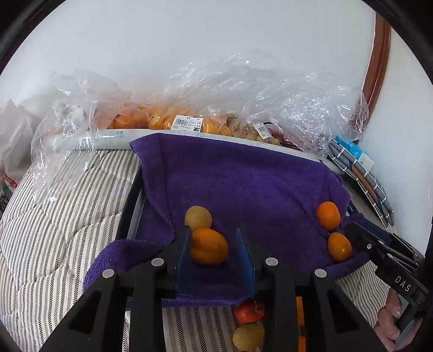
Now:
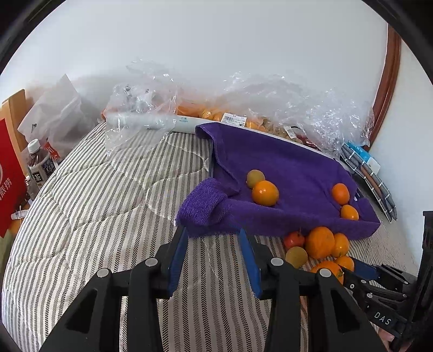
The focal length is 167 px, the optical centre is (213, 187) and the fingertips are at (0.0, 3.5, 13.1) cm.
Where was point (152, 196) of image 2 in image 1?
[72, 252]
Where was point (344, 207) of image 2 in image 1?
[333, 236]
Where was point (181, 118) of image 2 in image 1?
[117, 133]
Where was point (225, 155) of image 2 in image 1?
[161, 182]
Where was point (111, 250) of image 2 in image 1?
[44, 316]
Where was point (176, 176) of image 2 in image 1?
[99, 221]
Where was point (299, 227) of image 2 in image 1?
[254, 300]
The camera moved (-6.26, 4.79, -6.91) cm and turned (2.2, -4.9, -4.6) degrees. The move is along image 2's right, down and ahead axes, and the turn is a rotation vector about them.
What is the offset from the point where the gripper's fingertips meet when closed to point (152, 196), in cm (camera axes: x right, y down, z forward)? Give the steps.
In image 1: (72, 252)
Lens distortion: too large to triangulate
Depth by eye: about 19.0 cm
Right of the camera: about -7.3 cm
Down from the camera: about 1.1 cm
From the fingertips = (right, down, depth) - fingertips = (-7.3, 1.1, 19.0) - (0.0, 3.5, 13.1) = (-7.3, -2.4, 5.9) cm
Between the fingers? no
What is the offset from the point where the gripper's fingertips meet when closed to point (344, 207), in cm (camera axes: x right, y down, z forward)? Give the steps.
In image 1: (333, 236)
Lens distortion: too large to triangulate
Depth by eye: about 21.7 cm
Right of the camera: about 22.3 cm
Down from the camera: about 3.4 cm
From the fingertips = (right, down, depth) - fingertips = (22.3, 3.4, 21.7) - (0.0, 3.5, 13.1) = (22.3, -0.1, 8.6) cm
Between the fingers? no
